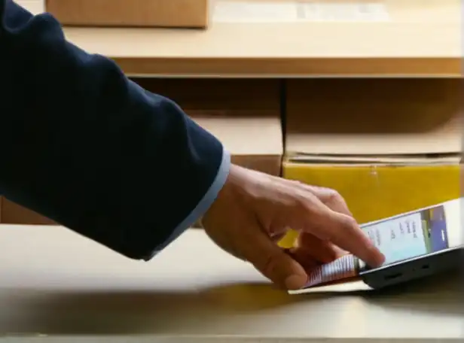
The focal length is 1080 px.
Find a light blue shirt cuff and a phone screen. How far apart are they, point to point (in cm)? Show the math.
Light blue shirt cuff: pixel (202, 202), depth ≈ 98.7 cm
Phone screen: pixel (410, 235), depth ≈ 110.8 cm
Offset in the image plane ≈ 21.4 cm
Depth offset = 110.8 − 98.7 = 12.1 cm
Distance = √(offset in the image plane² + depth offset²) = √(21.4² + 12.1²) = 24.6 cm
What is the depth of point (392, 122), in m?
1.52
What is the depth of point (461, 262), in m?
1.06
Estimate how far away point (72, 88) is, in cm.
94.6
